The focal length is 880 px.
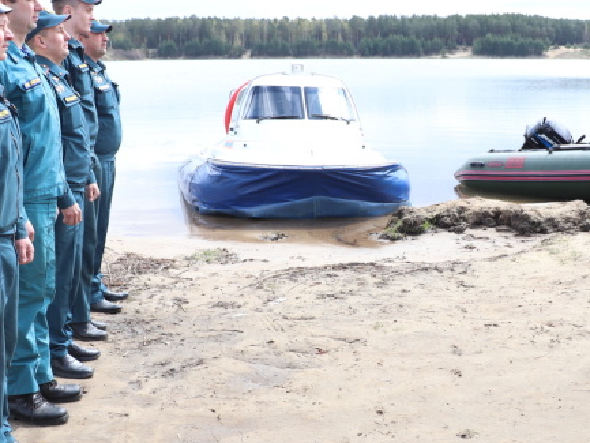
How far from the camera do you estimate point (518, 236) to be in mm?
9535

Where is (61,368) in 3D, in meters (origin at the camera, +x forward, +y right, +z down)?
(4.75, -1.20, 0.77)

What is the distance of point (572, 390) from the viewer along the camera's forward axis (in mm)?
4237

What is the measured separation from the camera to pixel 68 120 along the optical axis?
4.89m

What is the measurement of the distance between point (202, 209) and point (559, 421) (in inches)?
352

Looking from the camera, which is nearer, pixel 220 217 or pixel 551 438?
pixel 551 438

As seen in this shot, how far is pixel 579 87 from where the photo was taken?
52290 millimetres

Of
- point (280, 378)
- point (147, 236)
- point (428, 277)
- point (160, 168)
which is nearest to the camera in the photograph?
point (280, 378)

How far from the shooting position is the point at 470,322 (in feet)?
17.9

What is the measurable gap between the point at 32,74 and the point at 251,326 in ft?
7.12

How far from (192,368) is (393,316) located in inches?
57.5

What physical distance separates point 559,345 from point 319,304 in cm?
174

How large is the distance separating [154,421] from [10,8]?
6.54 feet

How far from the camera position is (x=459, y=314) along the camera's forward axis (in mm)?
5653

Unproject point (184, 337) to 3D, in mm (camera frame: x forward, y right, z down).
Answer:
(5377, -654, 693)

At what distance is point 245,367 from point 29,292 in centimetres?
127

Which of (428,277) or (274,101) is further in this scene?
(274,101)

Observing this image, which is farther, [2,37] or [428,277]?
[428,277]

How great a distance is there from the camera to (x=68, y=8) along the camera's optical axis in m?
5.54

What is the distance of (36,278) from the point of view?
4.05 meters

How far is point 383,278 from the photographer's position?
6742 millimetres

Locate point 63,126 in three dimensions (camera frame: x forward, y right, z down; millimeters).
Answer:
(4898, -1240, -516)

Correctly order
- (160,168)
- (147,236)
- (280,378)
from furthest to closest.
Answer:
(160,168) → (147,236) → (280,378)
